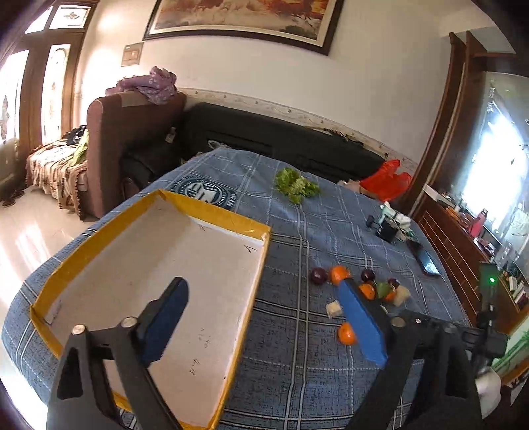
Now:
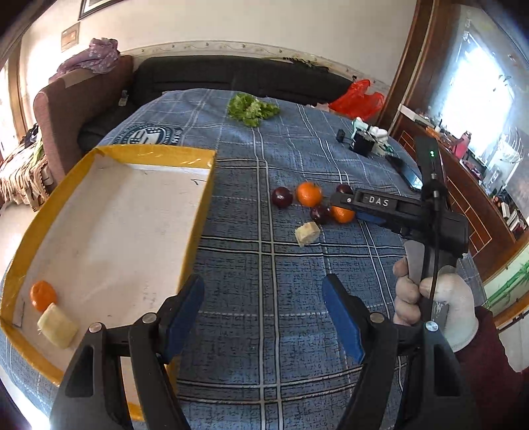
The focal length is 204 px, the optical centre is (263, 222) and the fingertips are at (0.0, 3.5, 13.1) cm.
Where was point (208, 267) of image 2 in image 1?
[255, 323]
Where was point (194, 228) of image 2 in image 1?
[255, 293]
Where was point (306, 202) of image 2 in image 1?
[337, 283]
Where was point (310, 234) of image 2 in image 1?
[338, 309]
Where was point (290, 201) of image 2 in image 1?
[324, 280]
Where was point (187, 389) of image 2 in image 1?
[225, 415]
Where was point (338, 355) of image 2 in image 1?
[346, 402]
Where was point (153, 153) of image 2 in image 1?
[214, 214]
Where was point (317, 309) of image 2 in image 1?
[336, 366]
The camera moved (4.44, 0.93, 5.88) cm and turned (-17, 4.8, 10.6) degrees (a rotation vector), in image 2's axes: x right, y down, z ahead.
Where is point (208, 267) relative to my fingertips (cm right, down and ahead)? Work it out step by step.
In image 1: (255, 323)
Lens distortion: too large to triangulate
Depth by eye ≈ 20.2 cm
Right of the camera ≈ -5.7 cm
Down from the camera ≈ 4.6 cm
Offset = (right, down, depth) - fingertips = (-5.7, 4.6, 20.2) - (0.0, 3.5, 13.1) = (-5.7, 1.1, 7.1) cm
Between the fingers? no
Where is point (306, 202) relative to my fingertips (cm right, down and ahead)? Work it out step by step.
In image 1: (337, 283)
Lens distortion: too large to triangulate
Depth by eye ≈ 27.8 cm
Right of the camera = (x - centre x) * depth / focal length = (306 - 263) * 27.8 / 204 = 5.9 cm
Down from the camera = (y - centre y) * depth / focal length = (202 - 222) * 27.8 / 204 = -2.7 cm
Offset = (right, down, depth) - fingertips = (5.9, -2.7, 27.8) - (0.0, 3.5, 13.1) = (5.9, -6.2, 14.7) cm
Between the fingers? no
